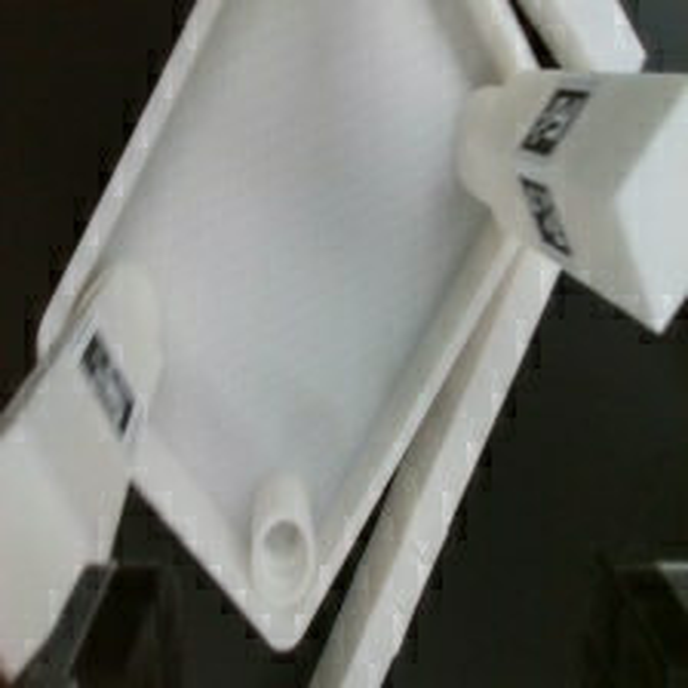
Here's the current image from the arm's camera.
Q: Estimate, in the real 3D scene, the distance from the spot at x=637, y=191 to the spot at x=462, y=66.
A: 127 mm
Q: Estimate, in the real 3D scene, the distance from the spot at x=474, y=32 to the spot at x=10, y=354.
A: 247 mm
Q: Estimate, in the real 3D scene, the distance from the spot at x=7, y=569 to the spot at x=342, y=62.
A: 182 mm
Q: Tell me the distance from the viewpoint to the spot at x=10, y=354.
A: 235 mm
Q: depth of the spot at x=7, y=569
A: 121 mm
